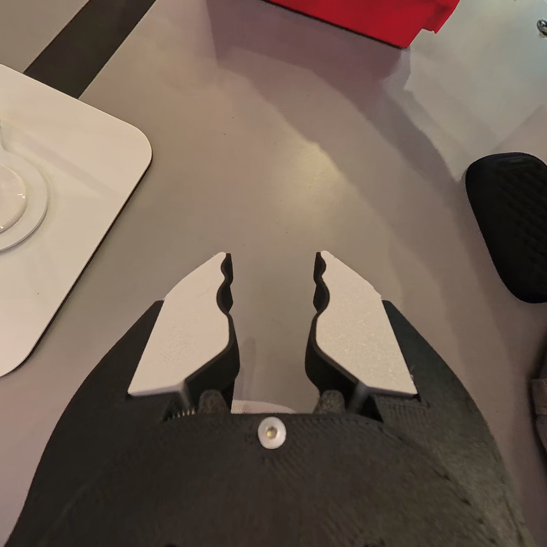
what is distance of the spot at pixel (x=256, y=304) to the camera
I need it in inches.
8.0 inches
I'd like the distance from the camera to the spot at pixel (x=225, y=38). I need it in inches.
9.9 inches
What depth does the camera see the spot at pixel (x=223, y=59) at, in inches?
9.7 inches
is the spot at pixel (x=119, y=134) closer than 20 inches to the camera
yes
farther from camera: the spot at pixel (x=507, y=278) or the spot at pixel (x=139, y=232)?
the spot at pixel (x=507, y=278)
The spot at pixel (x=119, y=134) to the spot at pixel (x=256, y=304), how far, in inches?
7.6 inches
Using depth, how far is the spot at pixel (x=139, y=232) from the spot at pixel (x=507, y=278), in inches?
15.3 inches
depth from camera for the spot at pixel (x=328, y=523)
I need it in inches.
1.5 inches
